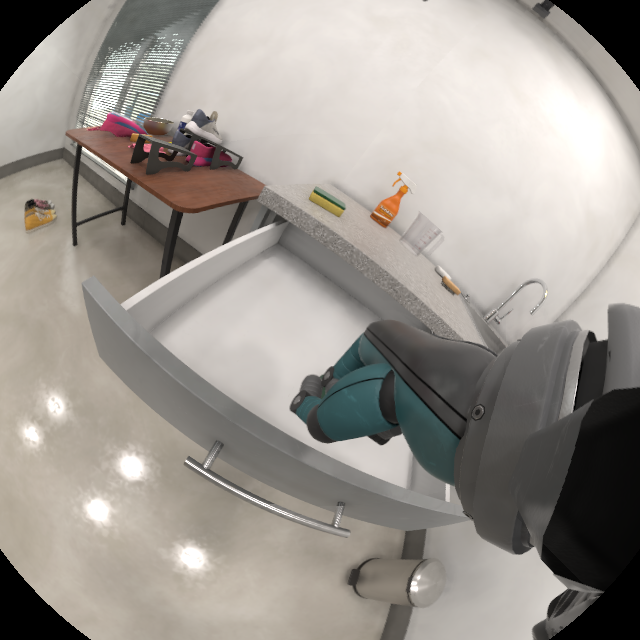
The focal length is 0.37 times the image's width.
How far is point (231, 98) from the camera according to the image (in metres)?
0.779

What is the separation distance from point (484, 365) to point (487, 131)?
1.199 m

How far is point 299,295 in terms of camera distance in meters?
0.521

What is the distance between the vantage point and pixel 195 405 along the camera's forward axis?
17.5cm

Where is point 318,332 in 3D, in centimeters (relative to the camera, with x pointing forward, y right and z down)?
(47.3, -0.3, 2.5)

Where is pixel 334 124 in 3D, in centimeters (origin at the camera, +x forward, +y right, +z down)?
(79.2, 6.4, -85.7)

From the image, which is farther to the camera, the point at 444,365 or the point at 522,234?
the point at 522,234

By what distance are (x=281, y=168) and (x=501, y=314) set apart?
1359 mm

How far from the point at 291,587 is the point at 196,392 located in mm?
1101

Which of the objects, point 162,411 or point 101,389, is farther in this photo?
point 101,389

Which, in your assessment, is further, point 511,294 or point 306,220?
point 511,294

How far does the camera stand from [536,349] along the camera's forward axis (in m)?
0.036

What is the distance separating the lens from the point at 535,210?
70.1cm

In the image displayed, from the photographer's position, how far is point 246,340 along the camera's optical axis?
0.362 m

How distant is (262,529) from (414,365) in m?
1.068

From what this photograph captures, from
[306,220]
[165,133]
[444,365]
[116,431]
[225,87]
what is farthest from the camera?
[165,133]

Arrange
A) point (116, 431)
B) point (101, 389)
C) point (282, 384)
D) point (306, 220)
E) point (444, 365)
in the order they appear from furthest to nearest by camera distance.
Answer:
point (101, 389) → point (116, 431) → point (306, 220) → point (282, 384) → point (444, 365)

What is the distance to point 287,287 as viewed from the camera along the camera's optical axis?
0.516 meters

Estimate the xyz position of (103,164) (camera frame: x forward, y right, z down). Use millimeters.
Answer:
(1112, -1884, -1353)

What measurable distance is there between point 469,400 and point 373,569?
1263 mm

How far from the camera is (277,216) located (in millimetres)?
557

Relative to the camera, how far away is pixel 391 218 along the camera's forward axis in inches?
32.72

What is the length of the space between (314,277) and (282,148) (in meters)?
0.772
